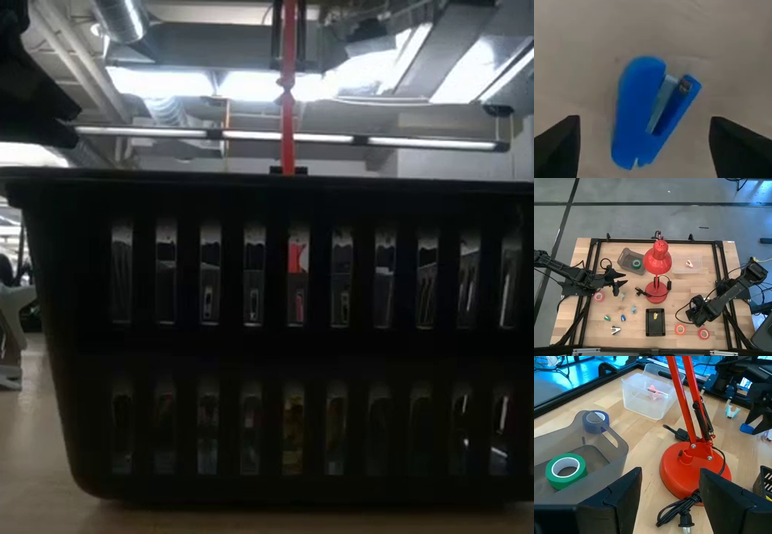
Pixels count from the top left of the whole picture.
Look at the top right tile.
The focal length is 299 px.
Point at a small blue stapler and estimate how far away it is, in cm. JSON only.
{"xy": [643, 113], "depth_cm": 10.2}
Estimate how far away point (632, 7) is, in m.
0.108
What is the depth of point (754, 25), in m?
0.109
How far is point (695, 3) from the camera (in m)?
0.108
